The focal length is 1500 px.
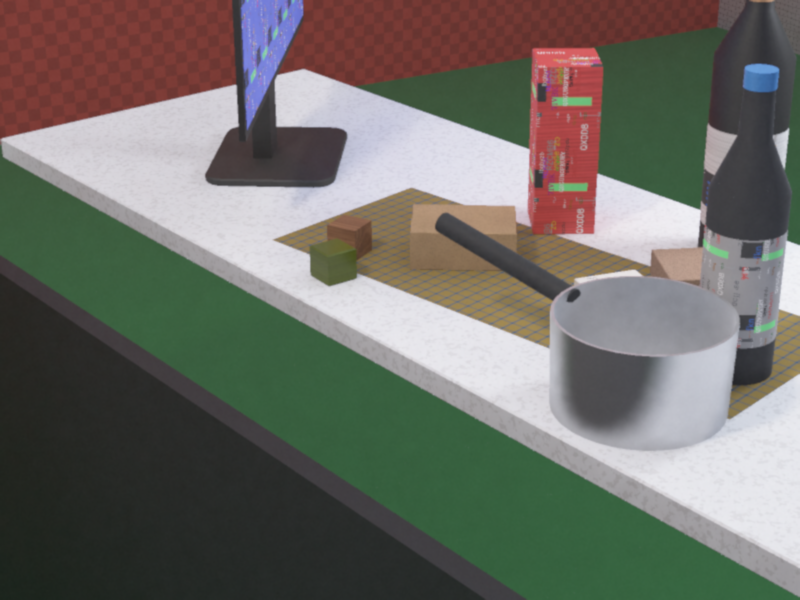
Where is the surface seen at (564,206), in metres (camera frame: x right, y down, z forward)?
(0.194, -0.110, 1.769)

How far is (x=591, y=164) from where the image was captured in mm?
1747

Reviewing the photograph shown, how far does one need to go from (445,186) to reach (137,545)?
2.439 ft

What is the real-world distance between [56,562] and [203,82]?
3.096 metres

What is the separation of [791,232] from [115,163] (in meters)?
2.082

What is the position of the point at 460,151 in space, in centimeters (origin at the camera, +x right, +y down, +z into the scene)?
(8.3, -20.3, 205.7)

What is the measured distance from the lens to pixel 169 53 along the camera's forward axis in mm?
4390

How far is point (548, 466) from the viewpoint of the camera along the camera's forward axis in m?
2.648

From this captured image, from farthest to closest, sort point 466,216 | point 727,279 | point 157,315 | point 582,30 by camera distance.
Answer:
point 582,30
point 157,315
point 466,216
point 727,279

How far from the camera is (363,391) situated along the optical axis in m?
2.903

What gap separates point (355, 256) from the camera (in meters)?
1.657

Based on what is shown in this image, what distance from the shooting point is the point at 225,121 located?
7.155 feet

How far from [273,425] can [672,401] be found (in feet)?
5.107

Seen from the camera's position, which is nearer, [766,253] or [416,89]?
[766,253]

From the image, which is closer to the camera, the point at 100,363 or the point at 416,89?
the point at 100,363

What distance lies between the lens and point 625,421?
131.9cm

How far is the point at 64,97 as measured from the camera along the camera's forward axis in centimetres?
428.3
